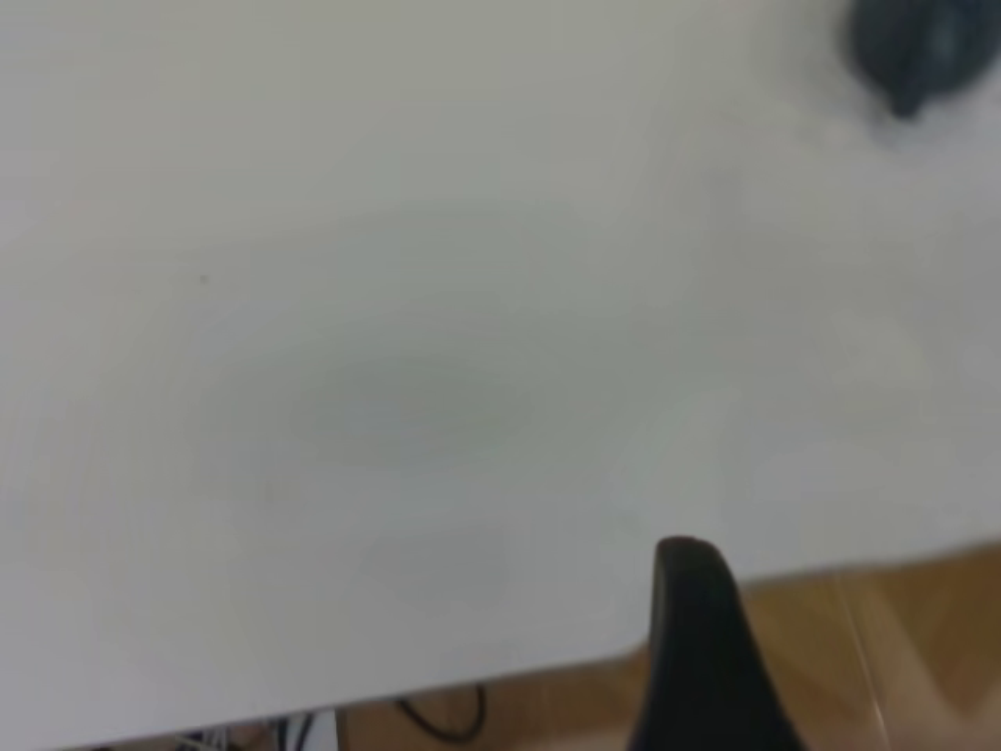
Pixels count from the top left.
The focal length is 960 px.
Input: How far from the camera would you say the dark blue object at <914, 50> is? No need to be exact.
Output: 537mm
